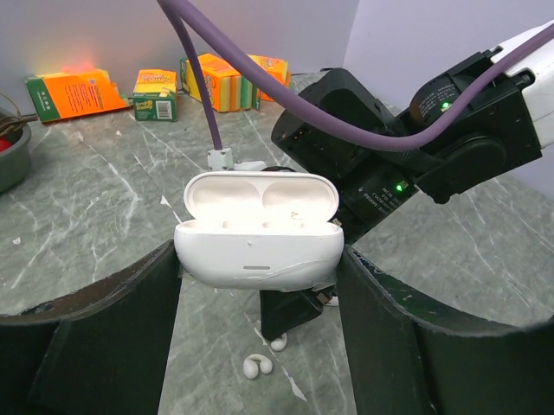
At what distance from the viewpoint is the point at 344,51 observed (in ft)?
3.052

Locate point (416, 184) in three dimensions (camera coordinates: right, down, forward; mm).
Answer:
(98, -18, 236)

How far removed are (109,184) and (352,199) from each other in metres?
0.378

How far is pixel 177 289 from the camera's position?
0.136 meters

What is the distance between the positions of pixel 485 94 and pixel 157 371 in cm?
23.3

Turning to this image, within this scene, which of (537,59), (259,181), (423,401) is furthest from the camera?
(537,59)

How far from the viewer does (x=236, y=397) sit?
309mm

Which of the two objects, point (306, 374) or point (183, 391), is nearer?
point (183, 391)

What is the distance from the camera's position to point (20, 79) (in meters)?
0.579

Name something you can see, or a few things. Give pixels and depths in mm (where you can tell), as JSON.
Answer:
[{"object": "purple cable", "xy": [260, 82]}, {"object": "white charging case", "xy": [258, 238], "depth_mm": 125}]

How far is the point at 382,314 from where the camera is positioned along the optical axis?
83 mm

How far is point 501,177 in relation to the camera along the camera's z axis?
2.121 ft

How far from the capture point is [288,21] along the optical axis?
2.574ft

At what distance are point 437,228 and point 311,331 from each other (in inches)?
10.81

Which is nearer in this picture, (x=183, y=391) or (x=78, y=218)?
(x=183, y=391)

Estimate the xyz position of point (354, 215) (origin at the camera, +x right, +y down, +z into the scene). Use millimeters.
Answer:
(63, 5, 273)

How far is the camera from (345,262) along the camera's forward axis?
0.126 meters

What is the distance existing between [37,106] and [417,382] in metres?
0.672
